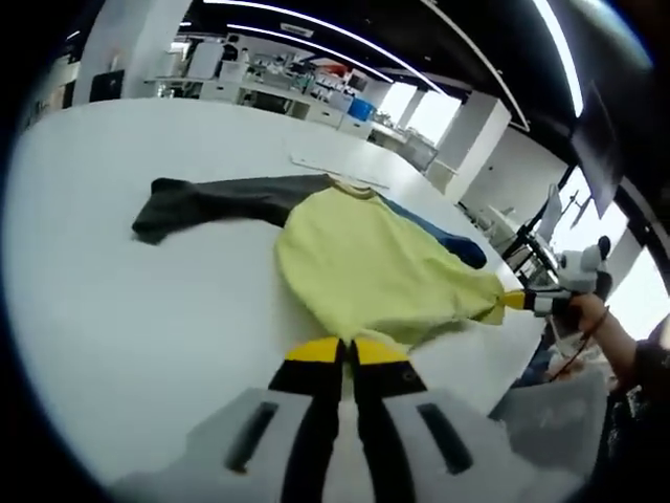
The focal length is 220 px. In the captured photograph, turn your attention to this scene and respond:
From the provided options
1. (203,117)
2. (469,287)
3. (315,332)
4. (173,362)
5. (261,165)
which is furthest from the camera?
(203,117)

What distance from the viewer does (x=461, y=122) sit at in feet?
11.924

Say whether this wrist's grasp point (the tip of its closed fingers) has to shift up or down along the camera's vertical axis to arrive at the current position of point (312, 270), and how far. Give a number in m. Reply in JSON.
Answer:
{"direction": "up", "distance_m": 0.023}

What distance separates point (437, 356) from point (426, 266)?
0.491ft

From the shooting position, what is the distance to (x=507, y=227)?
1.816 m

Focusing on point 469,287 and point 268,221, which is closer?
point 268,221

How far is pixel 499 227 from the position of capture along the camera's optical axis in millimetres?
2061

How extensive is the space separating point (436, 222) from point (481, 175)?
513.5 cm

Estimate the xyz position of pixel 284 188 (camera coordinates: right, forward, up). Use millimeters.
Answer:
(-103, 364, 100)

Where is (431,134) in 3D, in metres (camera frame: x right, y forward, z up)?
(2.325, 4.997, 2.948)

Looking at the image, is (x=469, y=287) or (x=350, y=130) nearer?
(x=469, y=287)

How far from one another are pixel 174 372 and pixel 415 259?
0.340 m

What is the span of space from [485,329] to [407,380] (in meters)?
0.339

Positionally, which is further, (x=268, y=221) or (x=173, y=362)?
(x=268, y=221)

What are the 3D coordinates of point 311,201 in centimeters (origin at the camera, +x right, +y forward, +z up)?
(-5.5, 36.2, 7.4)

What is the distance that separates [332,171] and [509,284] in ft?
2.027

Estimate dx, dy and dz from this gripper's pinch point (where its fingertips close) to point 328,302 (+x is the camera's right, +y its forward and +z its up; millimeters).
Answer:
(-13, 85, -4)

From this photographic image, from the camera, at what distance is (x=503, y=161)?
152.88 inches

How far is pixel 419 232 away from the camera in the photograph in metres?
0.436

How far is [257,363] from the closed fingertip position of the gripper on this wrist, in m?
0.087

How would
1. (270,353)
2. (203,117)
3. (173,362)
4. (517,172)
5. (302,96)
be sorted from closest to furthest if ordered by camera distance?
(173,362), (270,353), (203,117), (302,96), (517,172)

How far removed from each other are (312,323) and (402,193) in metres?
0.547

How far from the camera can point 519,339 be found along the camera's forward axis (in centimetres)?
33.7

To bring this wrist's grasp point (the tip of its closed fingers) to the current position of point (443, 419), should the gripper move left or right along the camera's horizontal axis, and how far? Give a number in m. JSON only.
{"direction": "right", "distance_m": 0.034}

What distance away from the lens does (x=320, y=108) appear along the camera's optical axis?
6.747 ft

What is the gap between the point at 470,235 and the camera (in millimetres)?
678

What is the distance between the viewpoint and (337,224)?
1.130ft
